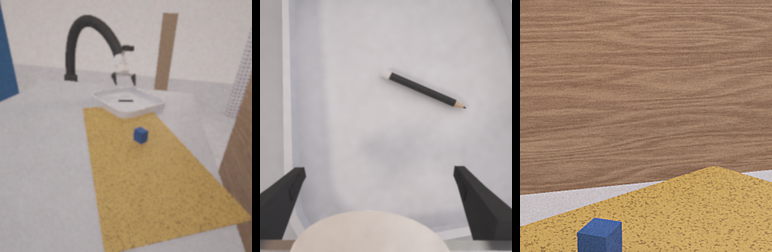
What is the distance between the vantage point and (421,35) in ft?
0.885

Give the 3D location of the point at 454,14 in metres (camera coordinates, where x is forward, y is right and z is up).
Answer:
(0.286, 0.087, 0.142)

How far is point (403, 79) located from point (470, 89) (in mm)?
80

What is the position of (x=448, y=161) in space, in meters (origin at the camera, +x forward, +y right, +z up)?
(0.226, 0.063, -0.036)

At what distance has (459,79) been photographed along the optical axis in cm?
25.7

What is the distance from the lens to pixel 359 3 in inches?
10.80

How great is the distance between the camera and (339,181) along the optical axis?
0.208 m

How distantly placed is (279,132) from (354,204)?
4.01 inches

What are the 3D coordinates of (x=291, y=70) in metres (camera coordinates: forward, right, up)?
(0.216, -0.092, 0.054)

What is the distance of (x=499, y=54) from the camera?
27.4 centimetres

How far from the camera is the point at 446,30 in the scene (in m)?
0.277

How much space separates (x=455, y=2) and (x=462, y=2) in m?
0.010

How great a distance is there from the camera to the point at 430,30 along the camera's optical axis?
0.274m

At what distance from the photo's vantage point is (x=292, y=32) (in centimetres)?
23.6

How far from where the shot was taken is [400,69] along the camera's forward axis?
252 millimetres

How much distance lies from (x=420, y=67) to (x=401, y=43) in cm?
3.8
